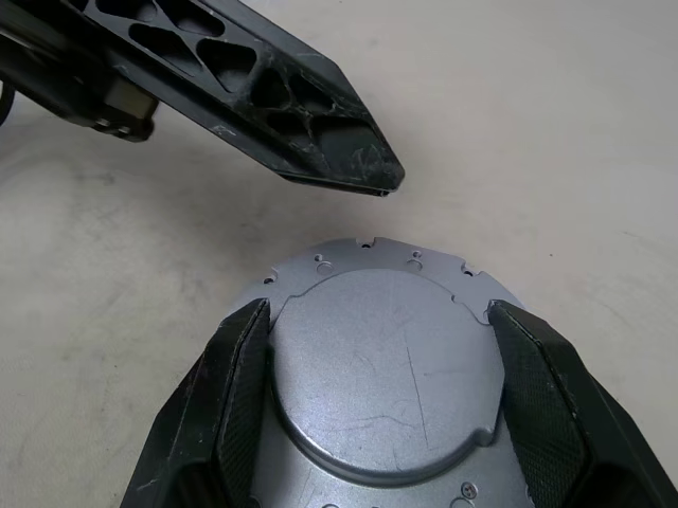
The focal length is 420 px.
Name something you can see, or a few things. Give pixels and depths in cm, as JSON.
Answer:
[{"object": "round grey lid", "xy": [392, 359], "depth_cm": 9.3}]

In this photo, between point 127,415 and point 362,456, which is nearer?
point 362,456

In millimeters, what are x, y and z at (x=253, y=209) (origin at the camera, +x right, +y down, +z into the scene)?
(-30, -17, 158)

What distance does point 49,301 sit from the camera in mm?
132

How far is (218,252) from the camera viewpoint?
0.481ft

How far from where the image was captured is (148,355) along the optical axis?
123mm

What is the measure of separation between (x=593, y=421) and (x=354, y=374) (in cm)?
4.5

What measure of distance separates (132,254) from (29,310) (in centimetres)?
3.4

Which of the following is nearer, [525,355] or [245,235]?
[525,355]

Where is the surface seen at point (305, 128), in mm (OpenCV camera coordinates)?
(-6, -28, 93)

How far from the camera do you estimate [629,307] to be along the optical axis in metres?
0.14

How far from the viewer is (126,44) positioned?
0.287 ft

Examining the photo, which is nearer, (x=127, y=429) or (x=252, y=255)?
(x=127, y=429)

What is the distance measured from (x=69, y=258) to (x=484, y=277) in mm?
135

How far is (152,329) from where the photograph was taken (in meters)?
0.13

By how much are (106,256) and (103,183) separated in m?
0.04

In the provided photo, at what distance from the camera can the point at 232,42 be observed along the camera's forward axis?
0.280 ft

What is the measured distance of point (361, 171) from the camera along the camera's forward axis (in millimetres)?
101
